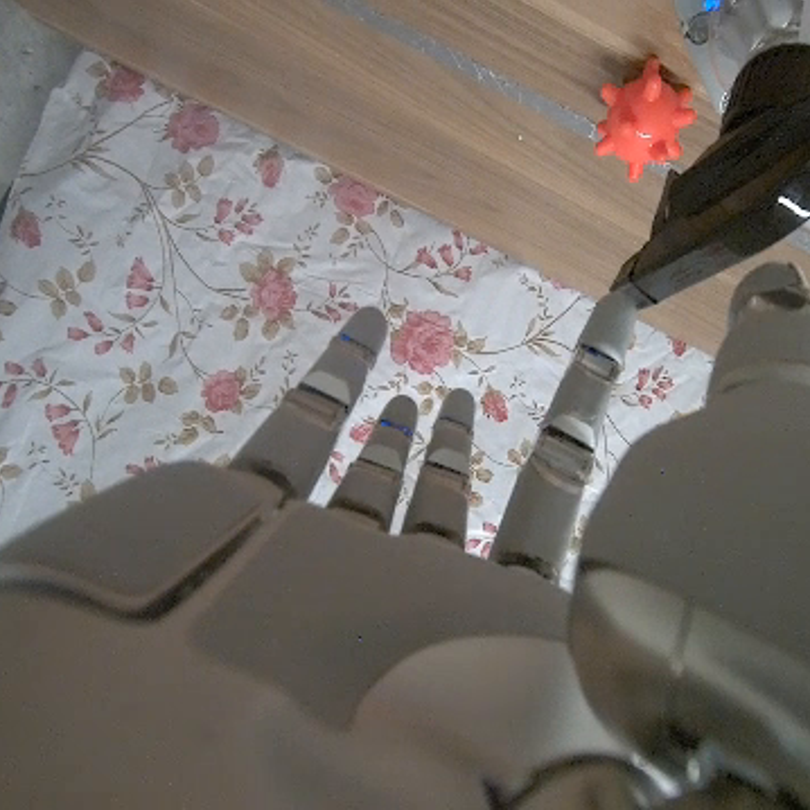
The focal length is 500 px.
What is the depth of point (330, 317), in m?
0.638
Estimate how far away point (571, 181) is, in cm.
48.3
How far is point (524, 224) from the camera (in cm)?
58.1
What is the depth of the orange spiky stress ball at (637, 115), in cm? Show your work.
Real size: about 6.6 cm
Endpoints: (604, 85), (678, 154)
Size in pixels = sqrt((678 - 604)^2 + (154 - 85)^2) = 101 px
Distance = focal length * real size / size in pixels = 500 * 6.6 / 101 = 32.7 cm
